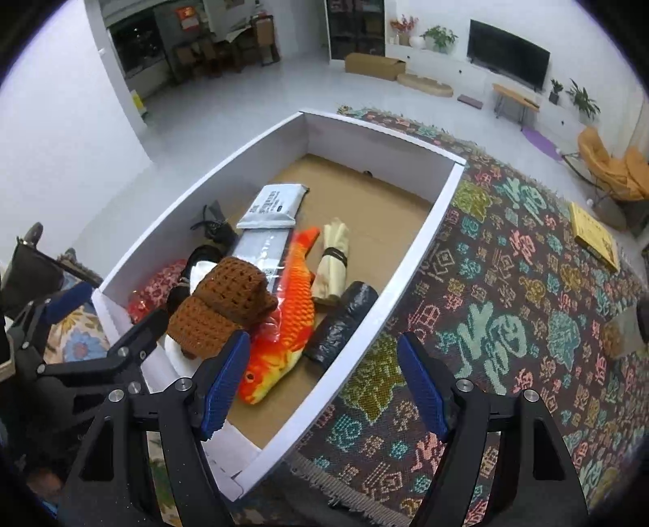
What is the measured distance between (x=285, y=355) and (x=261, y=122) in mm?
1953

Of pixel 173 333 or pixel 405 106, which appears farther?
pixel 405 106

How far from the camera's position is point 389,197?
15.41 inches

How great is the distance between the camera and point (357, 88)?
6.369 ft

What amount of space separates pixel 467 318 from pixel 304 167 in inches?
14.80

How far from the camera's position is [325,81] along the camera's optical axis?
2107 millimetres

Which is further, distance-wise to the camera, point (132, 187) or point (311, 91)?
point (311, 91)

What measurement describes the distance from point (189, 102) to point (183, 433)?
3526 mm

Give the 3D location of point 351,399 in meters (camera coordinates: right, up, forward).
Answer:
(0.034, -0.149, 0.257)

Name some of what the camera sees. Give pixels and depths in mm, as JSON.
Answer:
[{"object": "fish", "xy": [288, 324], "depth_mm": 262}, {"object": "patterned rug", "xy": [527, 292], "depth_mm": 295}]

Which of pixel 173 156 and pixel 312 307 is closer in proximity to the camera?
pixel 312 307

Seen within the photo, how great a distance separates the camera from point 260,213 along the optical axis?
32.7 centimetres

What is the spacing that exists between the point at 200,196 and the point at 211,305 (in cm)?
19.5

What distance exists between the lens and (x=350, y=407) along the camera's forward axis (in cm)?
25.3

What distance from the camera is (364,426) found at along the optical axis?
23.9 centimetres

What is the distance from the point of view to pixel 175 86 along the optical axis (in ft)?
10.02

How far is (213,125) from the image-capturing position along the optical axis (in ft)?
5.87

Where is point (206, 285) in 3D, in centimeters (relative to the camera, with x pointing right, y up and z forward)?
(-9.9, -1.5, 20.2)
